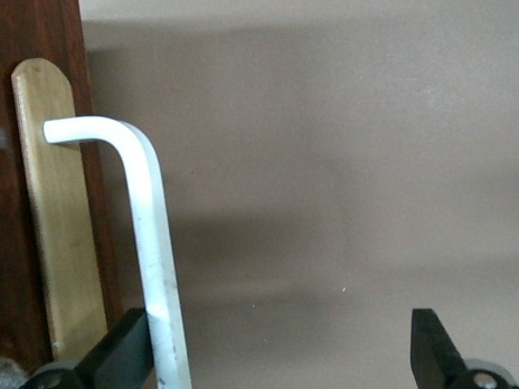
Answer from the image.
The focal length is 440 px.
- Fingertips to the handle near (157,245): how far?
- 6.0 centimetres.
